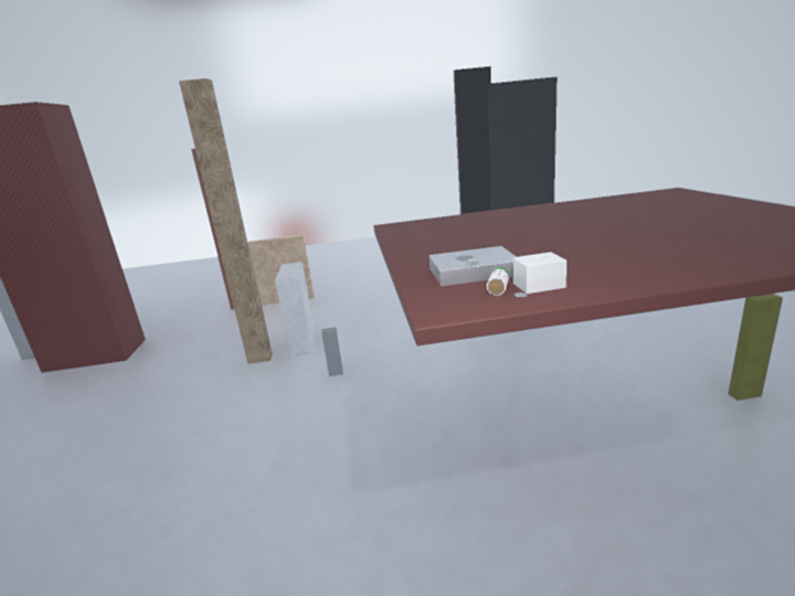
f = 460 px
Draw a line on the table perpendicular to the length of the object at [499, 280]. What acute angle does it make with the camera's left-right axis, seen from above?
roughly 21 degrees

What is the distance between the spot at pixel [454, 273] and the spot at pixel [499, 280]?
roughly 107 mm

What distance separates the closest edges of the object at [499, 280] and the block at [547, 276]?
roughly 7 mm

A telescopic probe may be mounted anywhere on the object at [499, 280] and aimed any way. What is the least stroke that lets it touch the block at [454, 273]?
roughly 24 mm

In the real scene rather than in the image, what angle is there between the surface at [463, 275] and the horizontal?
roughly 90 degrees

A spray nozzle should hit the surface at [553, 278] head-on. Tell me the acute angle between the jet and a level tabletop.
roughly 0 degrees

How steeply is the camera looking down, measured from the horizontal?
roughly 21 degrees

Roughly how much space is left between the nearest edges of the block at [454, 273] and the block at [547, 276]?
roughly 36 mm

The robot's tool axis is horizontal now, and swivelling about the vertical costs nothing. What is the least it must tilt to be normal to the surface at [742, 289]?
roughly 1 degree

